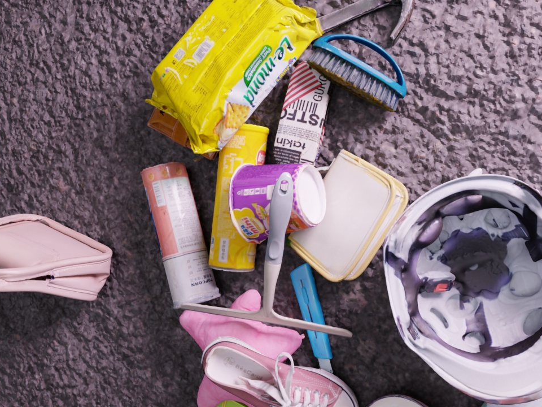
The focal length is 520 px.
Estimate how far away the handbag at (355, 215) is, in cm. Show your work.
Edge pixels: (378, 168), (313, 269)
Physical span across the view ≈ 17.1 cm
Span in the image = √((378 - 313)² + (269 - 168)²) = 120 px
Distance = focal length × physical span / span in the image = 520 × 17.1 / 120 = 74.1 cm
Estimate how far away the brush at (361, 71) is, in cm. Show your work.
Edge pixels: (316, 39), (406, 93)
Physical span across the view ≈ 14.3 cm
Span in the image = √((406 - 316)² + (93 - 39)²) = 105 px
Distance = focal length × physical span / span in the image = 520 × 14.3 / 105 = 70.8 cm
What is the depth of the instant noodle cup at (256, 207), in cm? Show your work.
Edge pixels: (229, 203), (326, 203)
Physical span across the view ≈ 13.0 cm
Span in the image = 326 - 229 = 97 px
Distance = focal length × physical span / span in the image = 520 × 13.0 / 97 = 69.7 cm
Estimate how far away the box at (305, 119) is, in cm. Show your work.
Edge pixels: (306, 62), (282, 163)
Physical span across the view ≈ 14.8 cm
Span in the image = √((306 - 282)² + (163 - 62)²) = 104 px
Distance = focal length × physical span / span in the image = 520 × 14.8 / 104 = 74.0 cm
